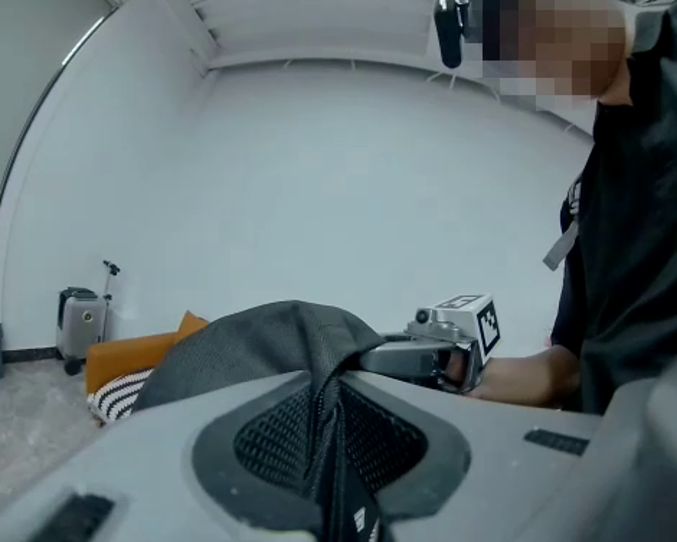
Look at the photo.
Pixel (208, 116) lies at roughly 140 cm from the camera.
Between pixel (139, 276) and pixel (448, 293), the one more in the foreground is pixel (448, 293).
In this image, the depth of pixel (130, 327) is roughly 127 cm.
